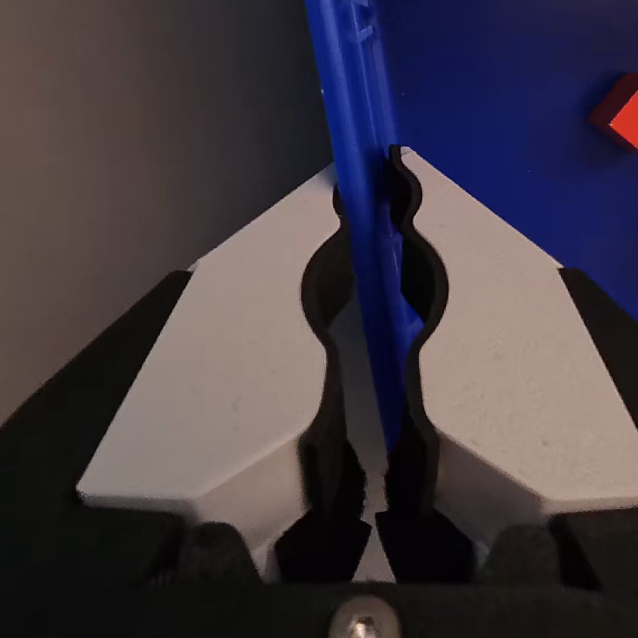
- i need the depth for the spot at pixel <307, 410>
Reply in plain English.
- 3.0 in or so.
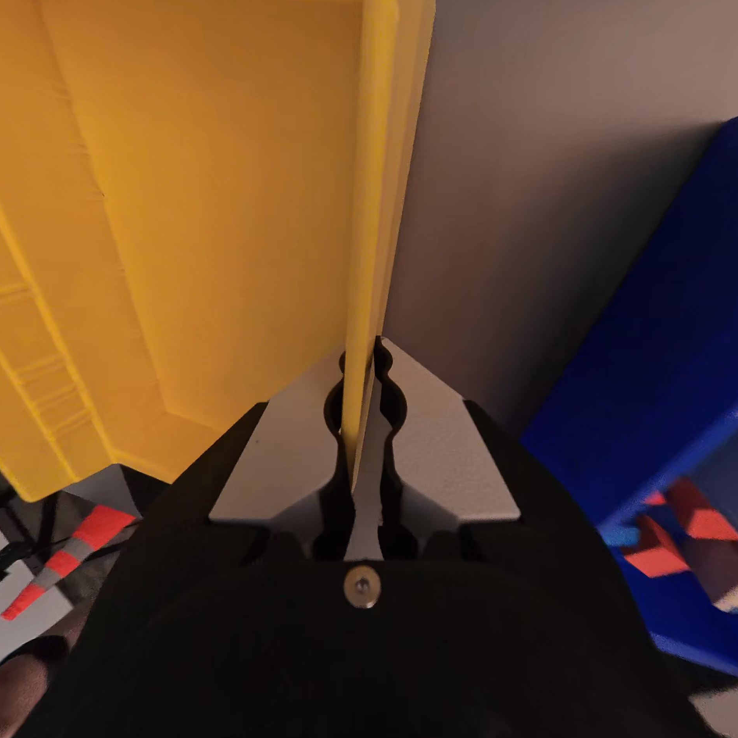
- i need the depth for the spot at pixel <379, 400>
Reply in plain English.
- 9.1 in or so.
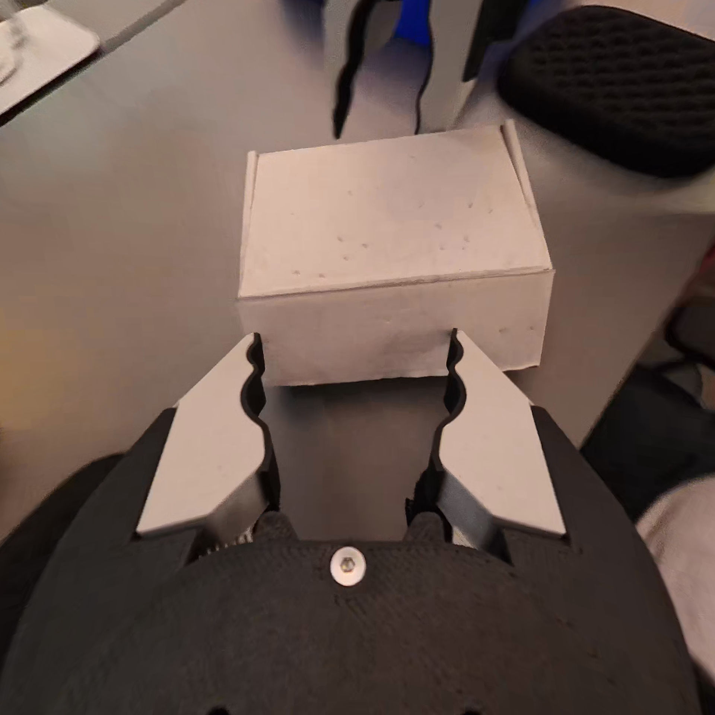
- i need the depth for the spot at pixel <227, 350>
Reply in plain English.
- 8.0 in or so.
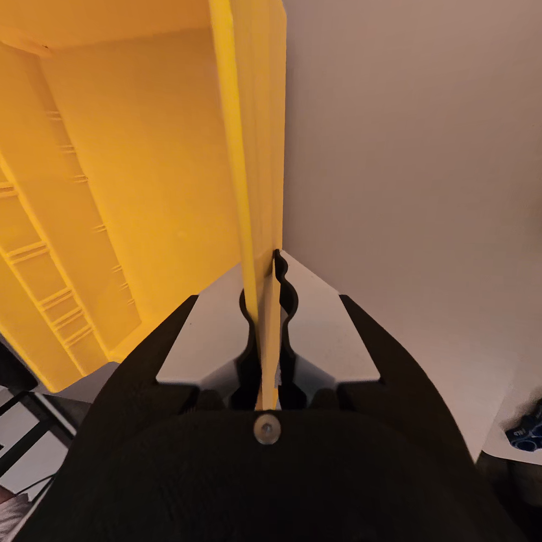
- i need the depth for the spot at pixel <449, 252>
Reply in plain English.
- 6.5 in or so.
